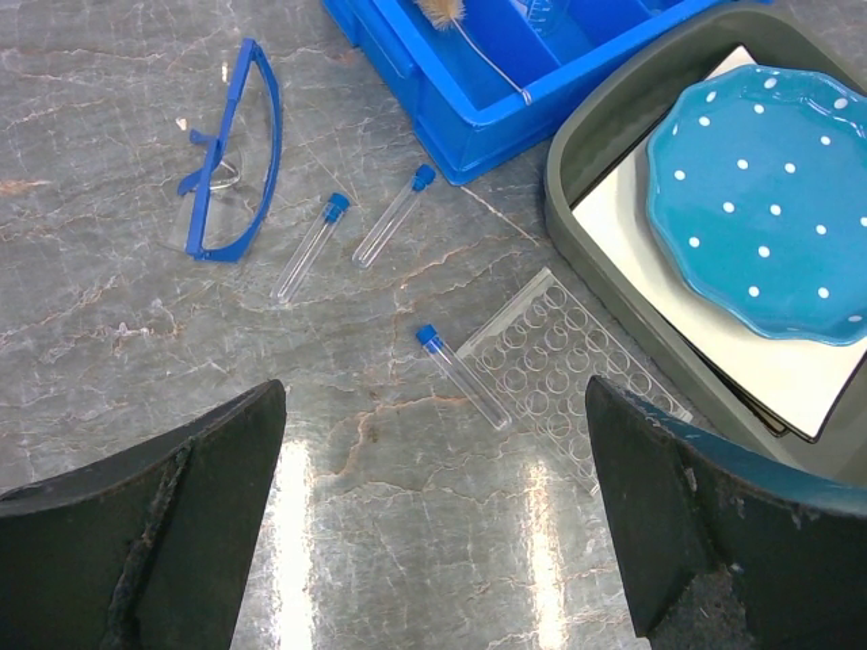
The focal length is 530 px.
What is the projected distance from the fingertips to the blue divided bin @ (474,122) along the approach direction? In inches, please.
Roughly 7.9 inches.

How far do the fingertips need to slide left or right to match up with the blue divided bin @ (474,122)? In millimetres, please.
21 millimetres to the right.

